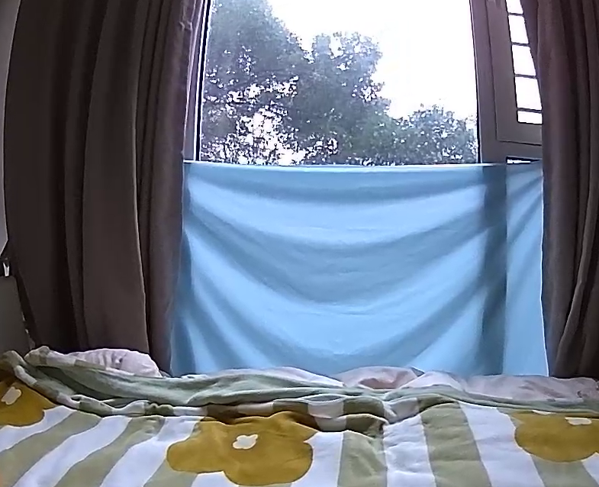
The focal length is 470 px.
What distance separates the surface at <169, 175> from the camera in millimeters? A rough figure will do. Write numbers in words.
one thousand two hundred forty millimetres

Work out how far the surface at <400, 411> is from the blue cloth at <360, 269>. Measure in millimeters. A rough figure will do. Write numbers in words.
five hundred sixty-eight millimetres

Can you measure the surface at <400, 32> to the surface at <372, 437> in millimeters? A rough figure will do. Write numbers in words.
one thousand one hundred ninety-five millimetres

